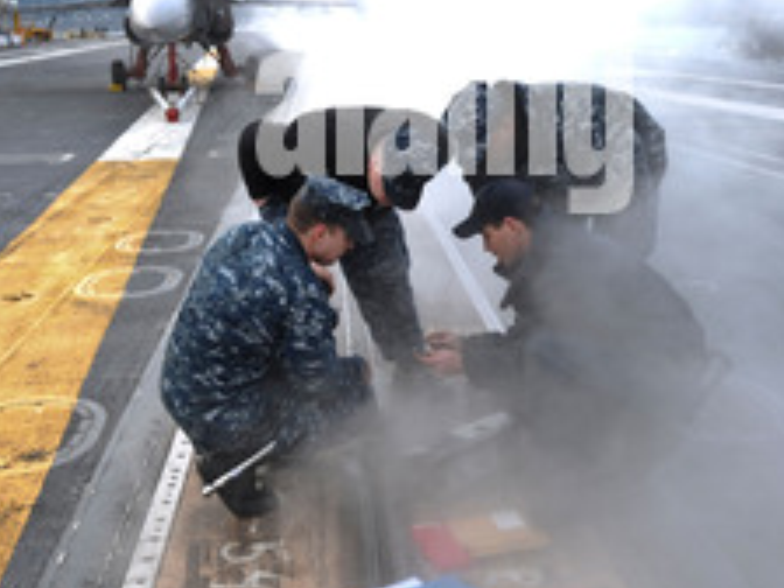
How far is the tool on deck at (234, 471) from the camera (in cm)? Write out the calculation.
Opposite edges: (202, 493), (276, 445)
Physical span ~ 33.4 cm
Apparent span = sqrt((276 - 202)**2 + (493 - 445)**2) = 88 px
Focal length ~ 990 px
Distance from the camera = focal length * physical span / apparent span = 990 * 33.4 / 88 = 375.8 cm
